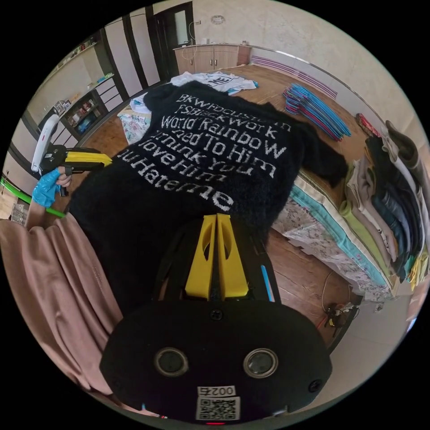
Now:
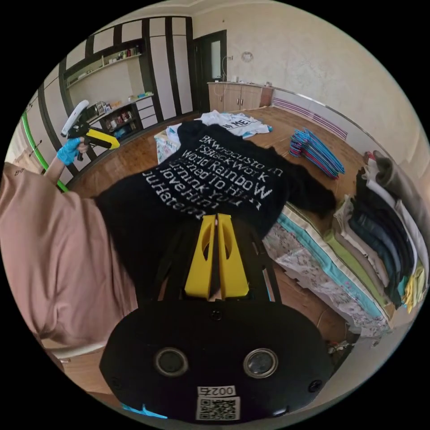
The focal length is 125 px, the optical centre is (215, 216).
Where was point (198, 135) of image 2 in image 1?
[172, 96]
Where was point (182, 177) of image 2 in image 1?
[169, 146]
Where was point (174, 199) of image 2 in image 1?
[164, 176]
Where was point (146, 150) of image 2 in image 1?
[115, 133]
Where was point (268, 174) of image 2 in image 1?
[276, 130]
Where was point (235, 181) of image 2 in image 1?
[238, 140]
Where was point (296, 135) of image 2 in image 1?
[293, 90]
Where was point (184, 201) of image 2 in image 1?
[178, 177]
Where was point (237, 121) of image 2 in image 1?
[215, 79]
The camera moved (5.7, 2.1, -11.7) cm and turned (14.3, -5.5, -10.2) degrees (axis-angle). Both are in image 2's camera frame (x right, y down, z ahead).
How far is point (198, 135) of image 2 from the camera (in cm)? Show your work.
Same point in image 1: (172, 96)
Lens distortion: too large to triangulate
Depth ≈ 68.4 cm
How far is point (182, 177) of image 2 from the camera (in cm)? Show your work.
Same point in image 1: (169, 146)
Lens distortion: too large to triangulate
Depth ≈ 50.9 cm
